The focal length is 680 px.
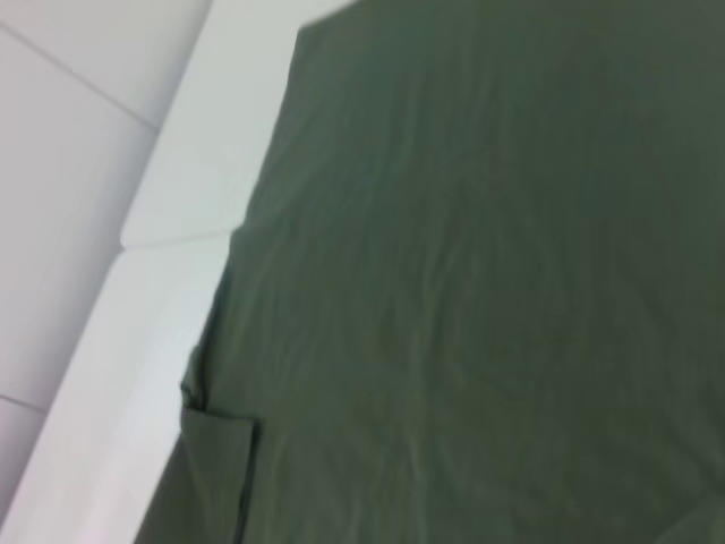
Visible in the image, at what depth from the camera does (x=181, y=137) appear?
2.806ft

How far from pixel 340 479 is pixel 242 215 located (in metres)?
0.316

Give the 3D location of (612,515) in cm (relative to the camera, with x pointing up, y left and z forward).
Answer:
(-11.3, -11.4, 32.6)

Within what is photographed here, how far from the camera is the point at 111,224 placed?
89.9 centimetres

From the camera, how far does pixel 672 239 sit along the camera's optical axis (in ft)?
1.191

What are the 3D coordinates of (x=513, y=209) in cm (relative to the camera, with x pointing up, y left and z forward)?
(4.2, -9.3, 44.3)

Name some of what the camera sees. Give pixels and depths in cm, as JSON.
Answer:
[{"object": "shirt", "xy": [476, 285], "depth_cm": 43.7}]

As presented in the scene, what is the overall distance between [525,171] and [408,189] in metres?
0.101

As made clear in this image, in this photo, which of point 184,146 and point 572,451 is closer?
point 572,451

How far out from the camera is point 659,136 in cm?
39.4

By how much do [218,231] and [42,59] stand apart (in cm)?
34.8

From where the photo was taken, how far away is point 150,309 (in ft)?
2.361

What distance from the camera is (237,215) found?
2.234 feet

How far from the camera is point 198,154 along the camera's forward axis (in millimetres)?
801

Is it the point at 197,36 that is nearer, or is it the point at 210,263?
the point at 210,263

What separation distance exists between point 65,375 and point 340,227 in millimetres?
434

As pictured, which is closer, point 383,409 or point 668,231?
point 668,231

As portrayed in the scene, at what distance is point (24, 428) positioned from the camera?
823mm
